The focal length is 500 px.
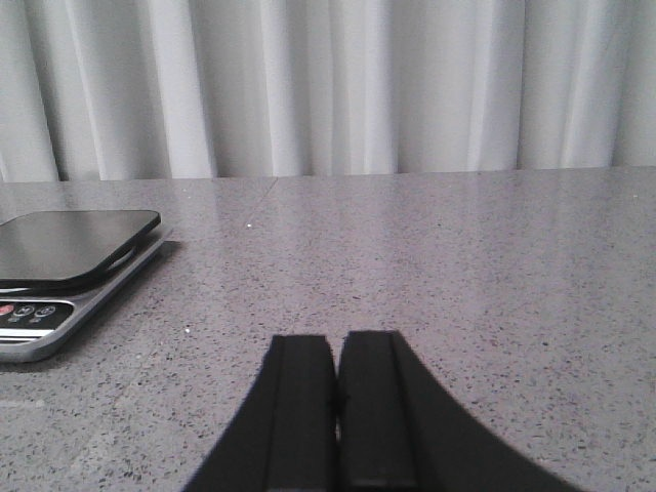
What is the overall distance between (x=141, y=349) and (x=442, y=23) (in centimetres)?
54.4

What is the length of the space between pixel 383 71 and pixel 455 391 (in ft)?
1.622

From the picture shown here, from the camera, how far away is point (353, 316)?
0.346 meters

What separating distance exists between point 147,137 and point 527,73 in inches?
21.33

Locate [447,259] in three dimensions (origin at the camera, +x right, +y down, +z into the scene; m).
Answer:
(0.104, 0.022, 0.428)

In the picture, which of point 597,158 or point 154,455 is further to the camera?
point 597,158

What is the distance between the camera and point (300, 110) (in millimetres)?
701

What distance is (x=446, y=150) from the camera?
0.709m

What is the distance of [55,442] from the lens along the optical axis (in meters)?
0.247

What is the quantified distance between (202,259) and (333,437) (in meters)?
0.390

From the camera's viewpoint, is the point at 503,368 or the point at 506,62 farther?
the point at 506,62

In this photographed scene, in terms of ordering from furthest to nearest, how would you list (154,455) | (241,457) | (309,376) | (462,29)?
(462,29) > (154,455) > (309,376) > (241,457)

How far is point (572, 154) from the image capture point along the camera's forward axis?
26.97 inches

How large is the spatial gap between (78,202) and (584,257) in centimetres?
57.4

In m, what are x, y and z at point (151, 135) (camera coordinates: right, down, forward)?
(-0.259, -0.146, 0.755)

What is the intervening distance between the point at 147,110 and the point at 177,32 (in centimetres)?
13.1

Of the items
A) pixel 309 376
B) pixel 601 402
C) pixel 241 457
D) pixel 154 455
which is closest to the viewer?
pixel 241 457

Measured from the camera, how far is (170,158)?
29.23 inches

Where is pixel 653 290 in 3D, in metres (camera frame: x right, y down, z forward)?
(0.234, 0.040, 0.363)

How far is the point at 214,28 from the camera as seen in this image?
0.680 meters

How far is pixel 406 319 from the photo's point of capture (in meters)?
0.340

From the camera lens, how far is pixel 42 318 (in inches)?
12.52

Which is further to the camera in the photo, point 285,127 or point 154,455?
point 285,127
